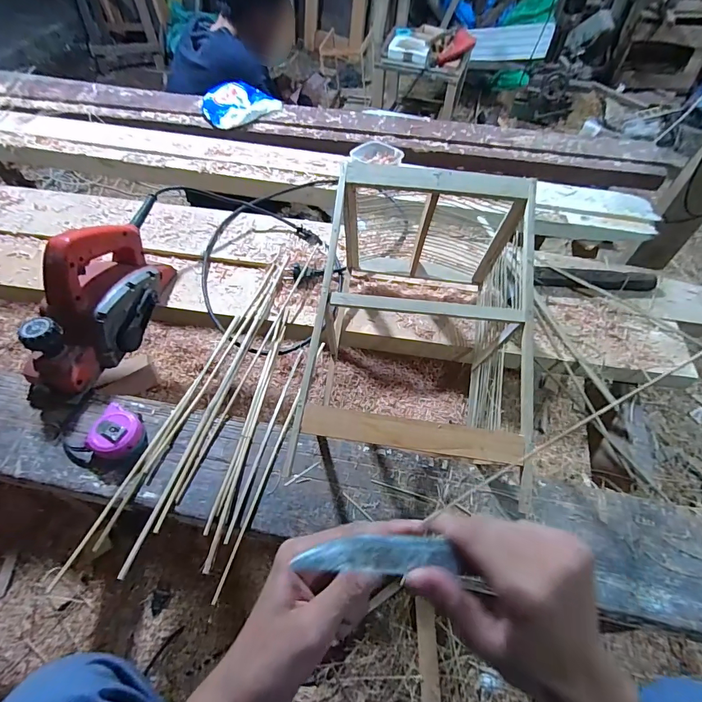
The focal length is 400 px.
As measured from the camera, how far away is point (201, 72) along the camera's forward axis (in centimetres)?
119.0

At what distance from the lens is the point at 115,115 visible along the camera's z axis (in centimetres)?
101.2

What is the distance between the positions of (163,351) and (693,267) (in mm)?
1965

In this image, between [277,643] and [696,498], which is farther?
[696,498]

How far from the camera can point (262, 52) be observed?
4.095 ft

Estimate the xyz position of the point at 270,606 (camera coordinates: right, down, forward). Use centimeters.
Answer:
(-4.7, 15.1, 23.5)

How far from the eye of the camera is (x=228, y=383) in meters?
0.54

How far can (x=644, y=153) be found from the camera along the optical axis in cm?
89.8

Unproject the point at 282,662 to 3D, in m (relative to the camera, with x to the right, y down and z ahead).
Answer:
(-0.037, 0.169, 0.215)

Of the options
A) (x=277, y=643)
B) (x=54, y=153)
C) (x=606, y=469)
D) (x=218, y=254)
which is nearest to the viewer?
(x=277, y=643)

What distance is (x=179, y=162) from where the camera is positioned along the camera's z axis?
2.894 ft

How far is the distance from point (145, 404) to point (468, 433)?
42.3 centimetres

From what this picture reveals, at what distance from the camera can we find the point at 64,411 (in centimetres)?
51.8

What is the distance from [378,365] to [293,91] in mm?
1096

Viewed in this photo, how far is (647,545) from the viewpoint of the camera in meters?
0.45

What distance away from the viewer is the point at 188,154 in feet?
2.95

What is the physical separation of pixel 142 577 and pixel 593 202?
1233 millimetres

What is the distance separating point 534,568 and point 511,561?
13 millimetres

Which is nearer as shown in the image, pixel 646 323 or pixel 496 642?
pixel 496 642

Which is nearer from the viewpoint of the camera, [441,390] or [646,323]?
[646,323]

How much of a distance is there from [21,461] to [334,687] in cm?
69.9

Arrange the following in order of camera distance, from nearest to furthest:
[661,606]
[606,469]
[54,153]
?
1. [661,606]
2. [606,469]
3. [54,153]

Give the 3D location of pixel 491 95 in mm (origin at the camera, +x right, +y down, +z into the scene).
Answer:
(790, -1436, 2225)
